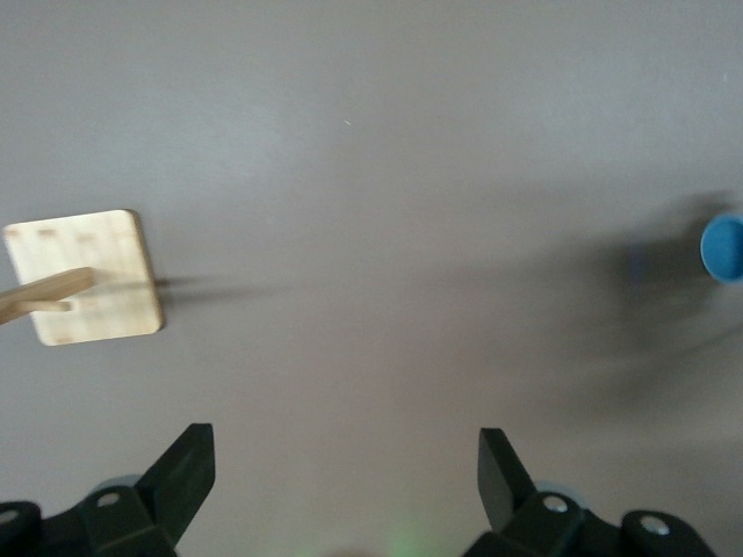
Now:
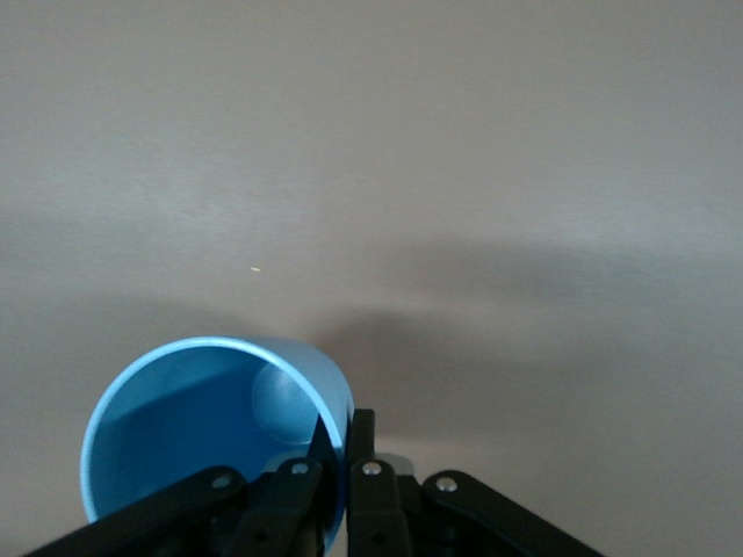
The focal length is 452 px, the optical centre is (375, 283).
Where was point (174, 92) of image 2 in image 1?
[293, 37]
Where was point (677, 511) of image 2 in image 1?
[585, 216]
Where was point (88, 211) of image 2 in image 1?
[261, 108]
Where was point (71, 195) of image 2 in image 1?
[252, 101]
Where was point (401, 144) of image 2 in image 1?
[411, 42]
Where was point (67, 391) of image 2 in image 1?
[267, 203]
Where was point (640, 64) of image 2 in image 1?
out of view
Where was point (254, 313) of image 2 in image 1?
[351, 146]
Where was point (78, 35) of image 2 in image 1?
[242, 17]
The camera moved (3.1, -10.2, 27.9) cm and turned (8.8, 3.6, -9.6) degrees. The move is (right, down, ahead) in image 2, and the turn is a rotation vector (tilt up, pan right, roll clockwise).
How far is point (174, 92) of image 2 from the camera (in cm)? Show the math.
Same point in image 1: (293, 37)
Lens distortion: small
Without the rotation = (293, 37) rotated by (-8.8, -3.6, 9.6) degrees = (304, 107)
Shift in x = 304 - 174 = 130 px
Pixels from centre = 304 - 375 = -71 px
Depth = (focal length * move right - pixels from centre * move ahead) / shift = (452 * 3.1 - (-71) * 27.9) / 130 = (1401.2 - (-1980.9)) / 130 = 3382.1 / 130 = 26.0 cm
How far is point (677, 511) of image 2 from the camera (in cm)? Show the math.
Same point in image 1: (585, 216)
Lens distortion: small
Without the rotation = (585, 216) rotated by (-8.8, -3.6, 9.6) degrees = (553, 319)
Shift in y = 319 - 511 = -192 px
Pixels from centre = 319 - 283 = 36 px
Depth = (focal length * move down - pixels from centre * move ahead) / shift = (452 * (-10.2) - 36 * 27.9) / (-192) = (-4610.4 - 1004.4) / (-192) = -5614.8 / (-192) = 29.2 cm
